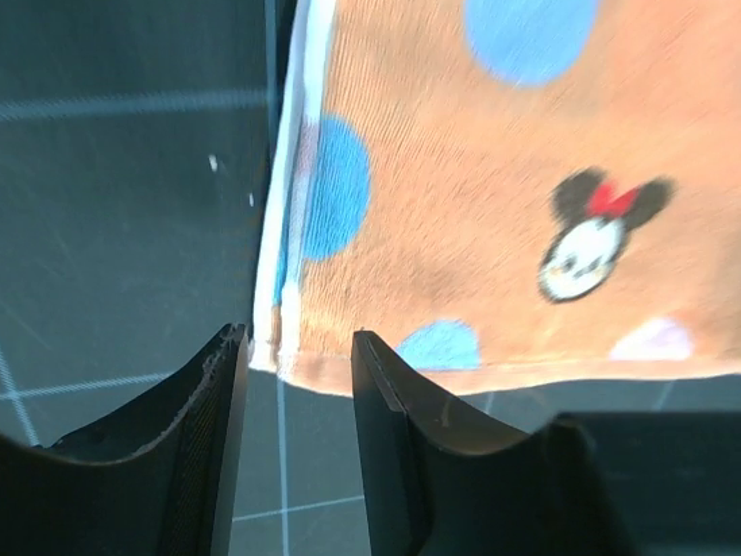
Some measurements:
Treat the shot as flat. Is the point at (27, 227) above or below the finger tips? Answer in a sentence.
The point at (27, 227) appears above the finger tips in the shot.

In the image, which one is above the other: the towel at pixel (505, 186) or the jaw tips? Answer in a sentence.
In the image, the towel at pixel (505, 186) is above the jaw tips.

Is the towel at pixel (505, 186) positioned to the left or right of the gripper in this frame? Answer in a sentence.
The side of the gripper that the towel at pixel (505, 186) is on is the right.

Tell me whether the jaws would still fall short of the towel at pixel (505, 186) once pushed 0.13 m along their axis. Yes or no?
no

